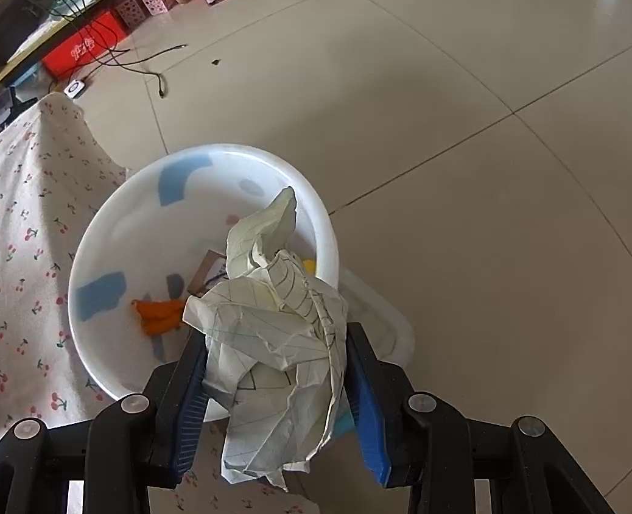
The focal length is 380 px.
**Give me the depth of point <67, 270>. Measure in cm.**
About 24.0cm

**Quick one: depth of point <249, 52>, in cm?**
About 75.2cm

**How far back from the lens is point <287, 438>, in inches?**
About 3.5in

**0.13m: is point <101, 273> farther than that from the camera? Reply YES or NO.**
YES

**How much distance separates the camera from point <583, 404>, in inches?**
About 15.3in

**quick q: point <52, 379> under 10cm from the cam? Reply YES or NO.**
NO

